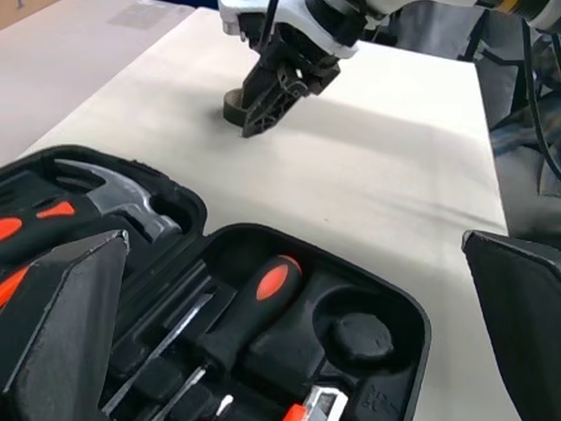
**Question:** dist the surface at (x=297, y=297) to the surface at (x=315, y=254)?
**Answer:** About 3.1cm

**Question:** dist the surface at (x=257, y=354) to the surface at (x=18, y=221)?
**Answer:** About 15.6cm

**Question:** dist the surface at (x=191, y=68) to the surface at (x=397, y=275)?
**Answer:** About 32.9cm

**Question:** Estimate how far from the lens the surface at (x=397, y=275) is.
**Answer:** About 33.4cm

